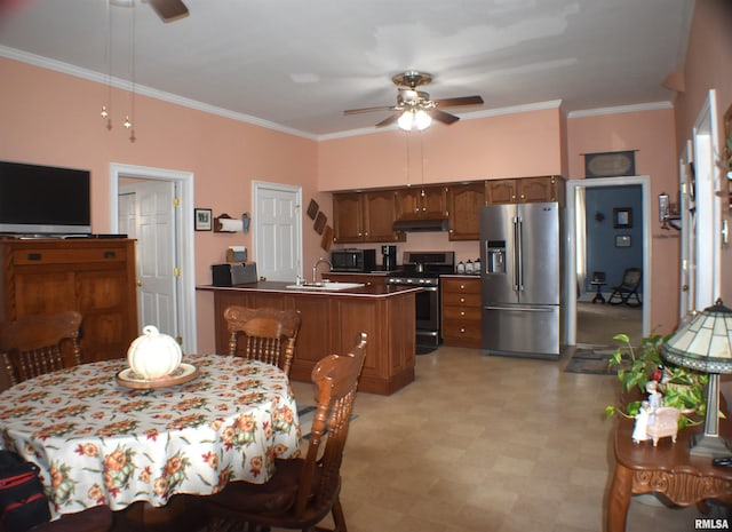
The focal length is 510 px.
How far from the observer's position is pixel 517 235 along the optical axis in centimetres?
560

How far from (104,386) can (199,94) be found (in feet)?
12.4

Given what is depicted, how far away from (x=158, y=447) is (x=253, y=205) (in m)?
4.70

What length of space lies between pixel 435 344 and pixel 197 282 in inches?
116

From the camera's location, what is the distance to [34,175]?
12.9 ft

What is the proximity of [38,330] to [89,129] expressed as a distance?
2438 mm

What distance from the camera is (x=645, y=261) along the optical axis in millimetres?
5840

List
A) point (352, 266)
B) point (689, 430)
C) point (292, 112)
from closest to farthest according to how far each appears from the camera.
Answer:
point (689, 430), point (292, 112), point (352, 266)

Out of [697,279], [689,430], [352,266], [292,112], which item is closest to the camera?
[689,430]

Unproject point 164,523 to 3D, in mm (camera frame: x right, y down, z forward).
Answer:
(-843, 1074, 2115)

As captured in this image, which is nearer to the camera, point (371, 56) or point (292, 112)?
point (371, 56)

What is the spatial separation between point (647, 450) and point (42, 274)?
377cm

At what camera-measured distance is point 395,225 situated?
22.5 feet

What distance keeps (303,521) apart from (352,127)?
5.62 m

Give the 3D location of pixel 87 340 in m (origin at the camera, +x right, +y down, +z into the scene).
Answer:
(-2.11, 0.56, 3.84)

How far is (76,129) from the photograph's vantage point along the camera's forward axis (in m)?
4.24

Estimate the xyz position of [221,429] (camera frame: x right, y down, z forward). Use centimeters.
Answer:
(-46, 52, 162)

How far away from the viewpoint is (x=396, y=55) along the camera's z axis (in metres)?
4.13

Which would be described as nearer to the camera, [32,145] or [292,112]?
[32,145]

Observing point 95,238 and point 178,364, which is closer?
point 178,364

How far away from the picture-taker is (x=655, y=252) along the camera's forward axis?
5.79 meters

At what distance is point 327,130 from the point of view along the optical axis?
679 centimetres

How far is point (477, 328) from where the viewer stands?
242 inches
